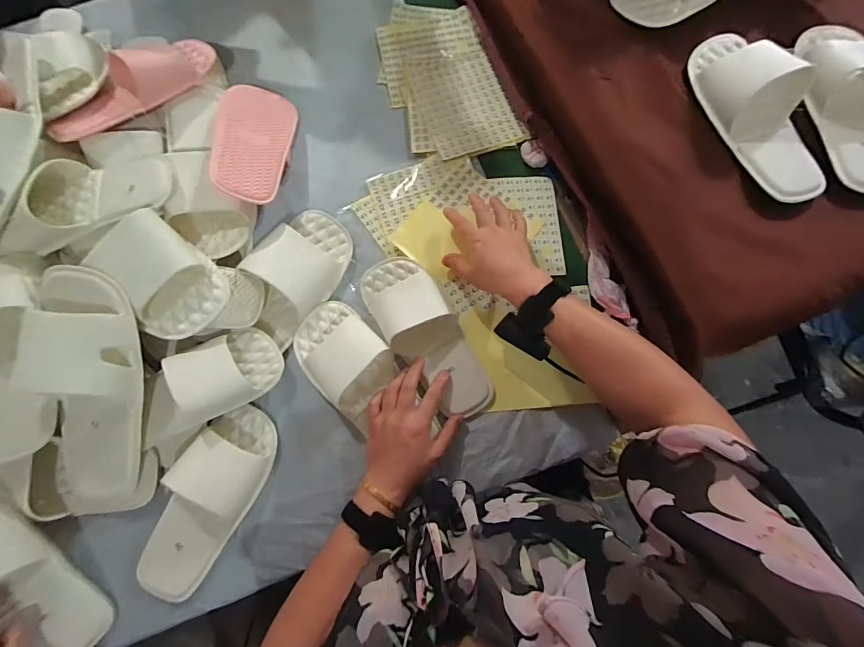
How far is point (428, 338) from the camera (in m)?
0.483
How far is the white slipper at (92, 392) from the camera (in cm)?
44.9
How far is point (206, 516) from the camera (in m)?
0.428
